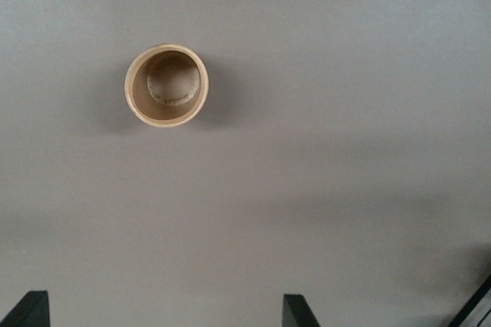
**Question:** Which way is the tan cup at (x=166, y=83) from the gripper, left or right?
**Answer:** left

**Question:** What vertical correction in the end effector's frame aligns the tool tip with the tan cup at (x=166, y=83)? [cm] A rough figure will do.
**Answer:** 11 up

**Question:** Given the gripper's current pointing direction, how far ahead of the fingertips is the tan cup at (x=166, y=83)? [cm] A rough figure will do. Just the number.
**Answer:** 35

